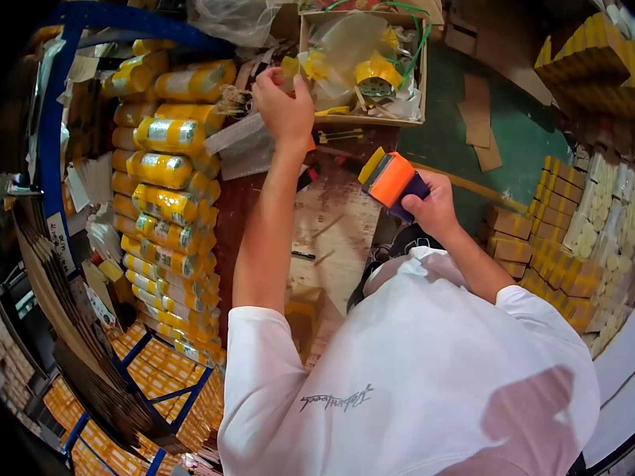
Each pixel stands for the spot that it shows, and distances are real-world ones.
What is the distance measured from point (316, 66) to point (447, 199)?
1.130ft

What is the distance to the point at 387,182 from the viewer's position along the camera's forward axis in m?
0.26

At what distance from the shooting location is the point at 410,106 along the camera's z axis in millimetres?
416

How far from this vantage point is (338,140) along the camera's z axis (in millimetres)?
673

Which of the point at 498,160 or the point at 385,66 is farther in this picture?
the point at 498,160

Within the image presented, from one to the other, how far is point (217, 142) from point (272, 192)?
0.35 metres

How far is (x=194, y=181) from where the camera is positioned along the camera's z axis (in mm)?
652

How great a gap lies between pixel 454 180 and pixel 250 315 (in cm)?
133.6

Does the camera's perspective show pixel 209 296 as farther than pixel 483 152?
No

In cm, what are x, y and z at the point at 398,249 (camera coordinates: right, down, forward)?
(22.7, 3.3, 66.0)

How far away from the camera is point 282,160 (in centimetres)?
33.9

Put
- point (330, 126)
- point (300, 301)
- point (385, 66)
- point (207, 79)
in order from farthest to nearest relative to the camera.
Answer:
1. point (300, 301)
2. point (330, 126)
3. point (207, 79)
4. point (385, 66)

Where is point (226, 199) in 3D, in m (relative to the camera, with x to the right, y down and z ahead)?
(-0.329, -0.137, 0.827)

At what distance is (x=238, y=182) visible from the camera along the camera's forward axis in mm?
778

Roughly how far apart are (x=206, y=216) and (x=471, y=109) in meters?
1.47

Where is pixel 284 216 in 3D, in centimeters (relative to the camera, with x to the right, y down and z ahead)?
(-4.9, -3.1, 35.4)

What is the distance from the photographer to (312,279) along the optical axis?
2.915 ft

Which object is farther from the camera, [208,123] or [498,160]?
[498,160]

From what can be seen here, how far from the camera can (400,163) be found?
0.25m

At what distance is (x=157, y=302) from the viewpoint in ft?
3.17

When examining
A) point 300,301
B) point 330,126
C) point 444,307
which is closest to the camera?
point 444,307

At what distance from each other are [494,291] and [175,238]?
0.79 m

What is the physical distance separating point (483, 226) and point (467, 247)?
4.016 feet
